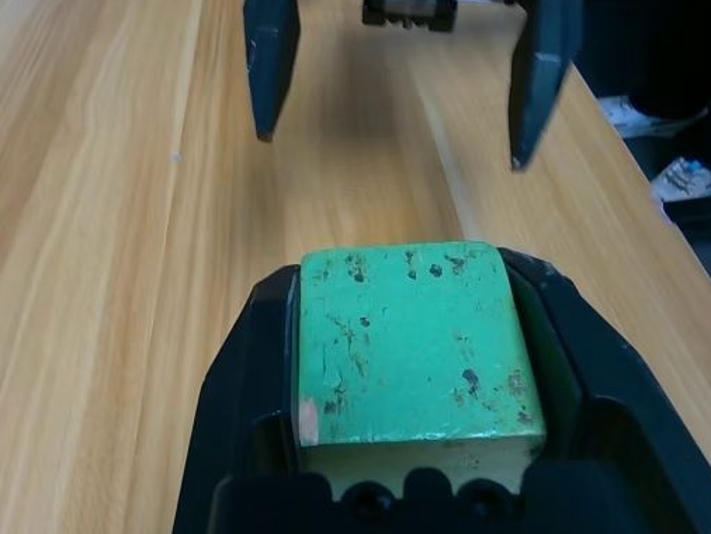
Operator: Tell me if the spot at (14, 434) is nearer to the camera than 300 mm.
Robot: yes
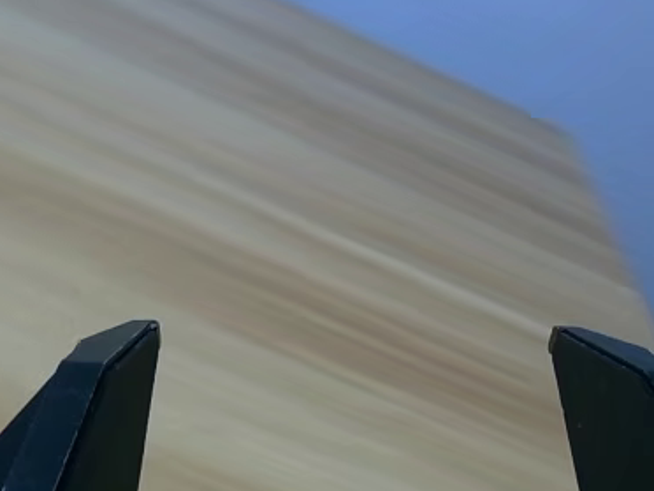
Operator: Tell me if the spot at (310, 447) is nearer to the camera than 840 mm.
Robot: yes
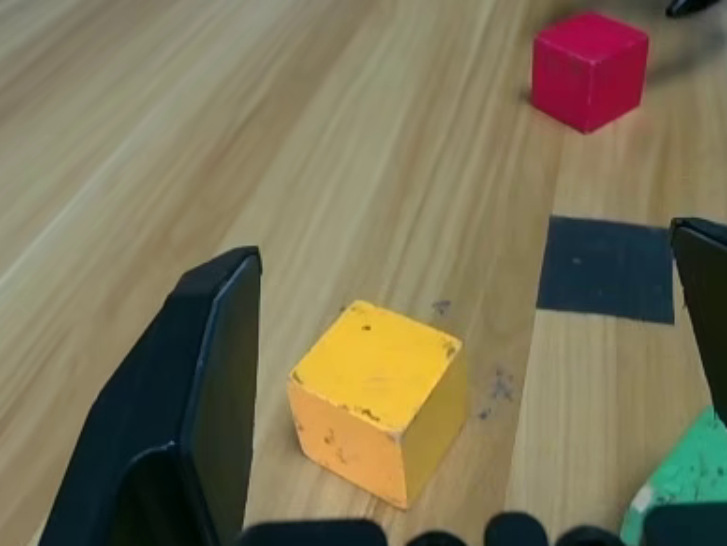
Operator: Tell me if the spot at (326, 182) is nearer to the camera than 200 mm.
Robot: no
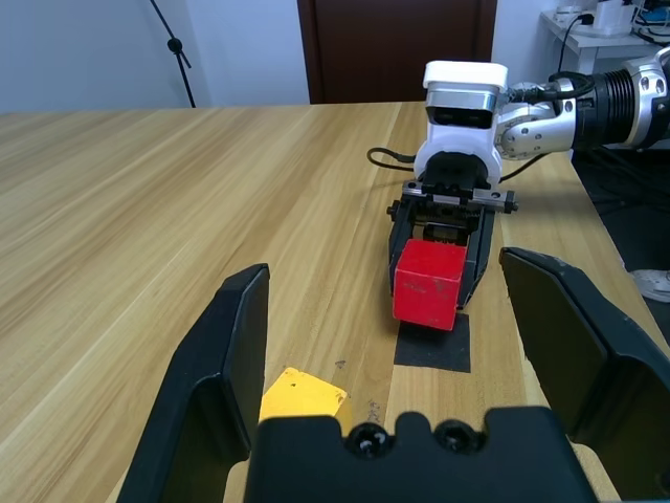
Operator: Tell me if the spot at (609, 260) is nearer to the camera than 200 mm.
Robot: no
